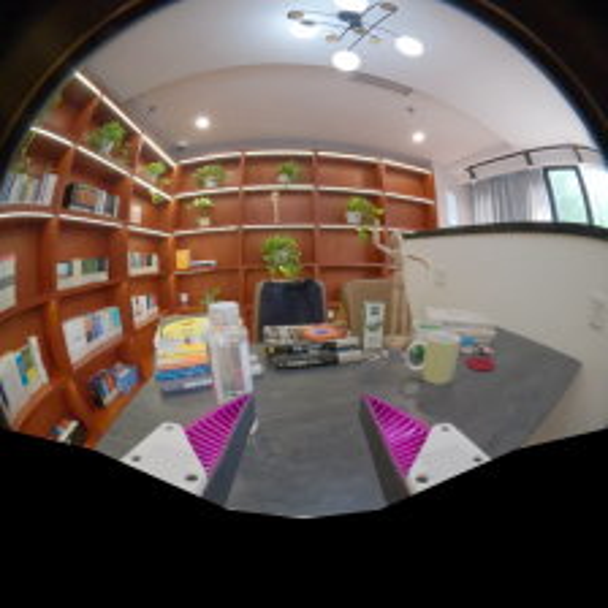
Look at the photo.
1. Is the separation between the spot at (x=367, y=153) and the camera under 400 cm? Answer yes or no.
yes
